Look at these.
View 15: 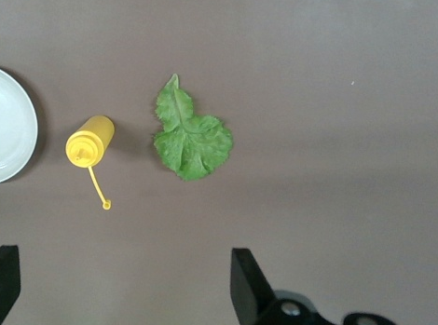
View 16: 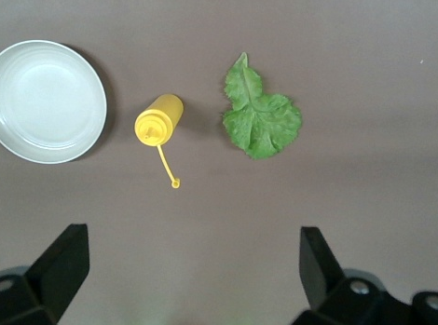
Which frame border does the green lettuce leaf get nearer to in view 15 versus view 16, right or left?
left
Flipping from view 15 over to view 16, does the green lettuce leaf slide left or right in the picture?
right
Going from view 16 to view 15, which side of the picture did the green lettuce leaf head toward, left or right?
left
